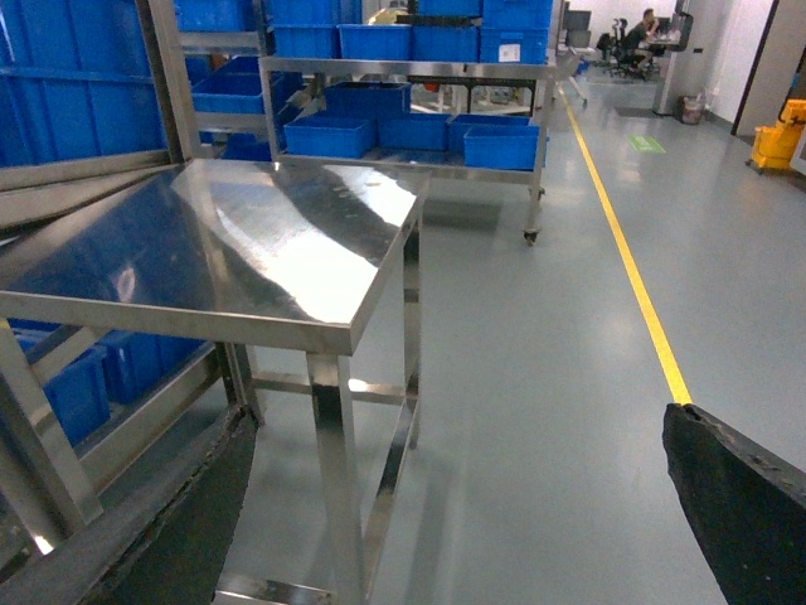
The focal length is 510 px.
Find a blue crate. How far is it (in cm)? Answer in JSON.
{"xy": [370, 43], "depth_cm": 256.4}
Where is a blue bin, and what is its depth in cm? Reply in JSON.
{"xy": [455, 44], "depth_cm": 256.2}
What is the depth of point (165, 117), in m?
1.110
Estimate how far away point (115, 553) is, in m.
0.065
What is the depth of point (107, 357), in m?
1.151
